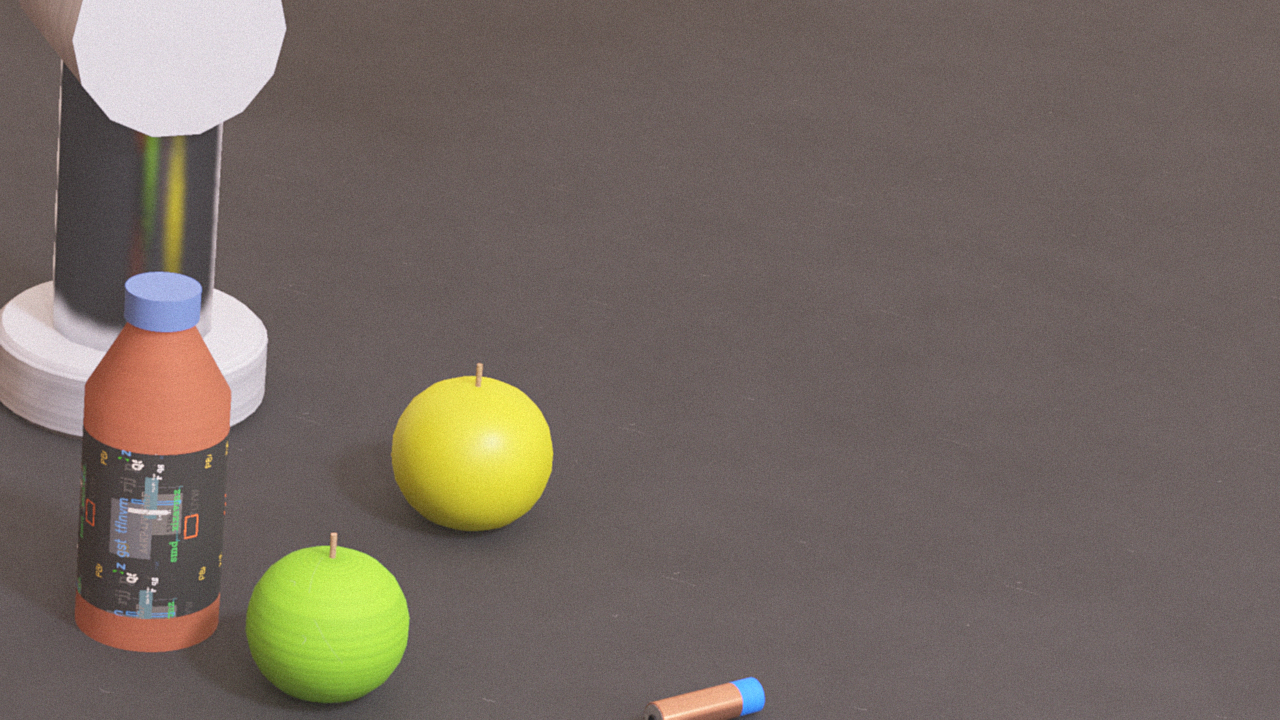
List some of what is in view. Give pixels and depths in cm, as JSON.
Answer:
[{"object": "battery", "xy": [710, 703], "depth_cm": 158.1}]

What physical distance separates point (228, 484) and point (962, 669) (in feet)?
1.114

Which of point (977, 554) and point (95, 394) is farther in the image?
point (977, 554)

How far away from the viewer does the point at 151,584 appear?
158.8 centimetres

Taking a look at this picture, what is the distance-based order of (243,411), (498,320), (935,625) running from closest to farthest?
(935,625), (243,411), (498,320)

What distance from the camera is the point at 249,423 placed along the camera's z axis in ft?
5.940

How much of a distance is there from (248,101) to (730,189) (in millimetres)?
465

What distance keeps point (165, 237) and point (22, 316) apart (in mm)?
91

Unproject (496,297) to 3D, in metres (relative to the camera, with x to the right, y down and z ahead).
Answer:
(-0.072, -0.031, 1.975)

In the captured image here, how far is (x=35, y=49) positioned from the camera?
2.244 metres

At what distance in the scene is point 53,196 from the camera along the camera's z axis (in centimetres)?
204.2

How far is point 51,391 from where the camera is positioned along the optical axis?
69.63 inches

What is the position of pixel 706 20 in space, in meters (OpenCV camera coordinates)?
(0.040, -0.207, 2.405)

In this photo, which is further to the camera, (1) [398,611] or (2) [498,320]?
(2) [498,320]

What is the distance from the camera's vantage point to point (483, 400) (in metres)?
1.704

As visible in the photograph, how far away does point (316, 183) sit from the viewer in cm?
209.5

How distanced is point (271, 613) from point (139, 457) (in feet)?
0.272

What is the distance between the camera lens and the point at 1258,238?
2153 millimetres
